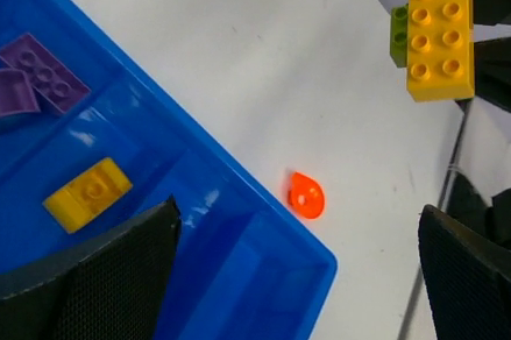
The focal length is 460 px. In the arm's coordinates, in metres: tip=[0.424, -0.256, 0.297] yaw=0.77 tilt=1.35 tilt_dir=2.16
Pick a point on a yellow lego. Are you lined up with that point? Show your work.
Yellow lego: pixel (78, 203)
Where the gripper would land if it went straight down: (74, 287)
Error right in the picture ≈ -0.016 m
Error up in the picture ≈ 0.058 m
Picture right, in the arm's axes = (cos(yaw), sin(yaw)) = (cos(0.77), sin(0.77)) = (0.718, 0.696)
Picture up, in the arm's axes = (-sin(yaw), cos(yaw)) = (-0.696, 0.718)
Move = error right · picture right + error up · picture up = -0.016 · (0.718, 0.696) + 0.058 · (-0.696, 0.718) = (-0.052, 0.031) m
Goal = tip + move = (0.424, -0.256) + (-0.052, 0.031) = (0.372, -0.225) m
Length of the move = √((-0.052)² + 0.031²) = 0.061 m
Lined up (within 0.02 m)? 0.061 ≥ 0.02, so no
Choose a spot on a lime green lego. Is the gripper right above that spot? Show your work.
Lime green lego: pixel (399, 14)
Where the gripper would land if it went straight down: (74, 287)
Error right in the picture ≈ 0.083 m
Error up in the picture ≈ 0.137 m
Picture right, in the arm's axes = (cos(yaw), sin(yaw)) = (cos(0.77), sin(0.77)) = (0.718, 0.696)
Picture up, in the arm's axes = (-sin(yaw), cos(yaw)) = (-0.696, 0.718)
Move = error right · picture right + error up · picture up = 0.083 · (0.718, 0.696) + 0.137 · (-0.696, 0.718) = (-0.036, 0.156) m
Goal = tip + move = (0.424, -0.256) + (-0.036, 0.156) = (0.388, -0.100) m
Length of the move = √((-0.036)² + 0.156²) = 0.160 m
Lined up (within 0.02 m)? 0.160 ≥ 0.02, so no
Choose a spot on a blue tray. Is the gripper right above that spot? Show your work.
Blue tray: pixel (252, 278)
Where the gripper would land if it went straight down: (74, 287)
Error right in the picture ≈ 0.162 m
Error up in the picture ≈ 0.024 m
Picture right, in the arm's axes = (cos(yaw), sin(yaw)) = (cos(0.77), sin(0.77)) = (0.718, 0.696)
Picture up, in the arm's axes = (-sin(yaw), cos(yaw)) = (-0.696, 0.718)
Move = error right · picture right + error up · picture up = 0.162 · (0.718, 0.696) + 0.024 · (-0.696, 0.718) = (0.100, 0.130) m
Goal = tip + move = (0.424, -0.256) + (0.100, 0.130) = (0.524, -0.126) m
Length of the move = √(0.100² + 0.130²) = 0.164 m
Lined up (within 0.02 m)? 0.164 ≥ 0.02, so no
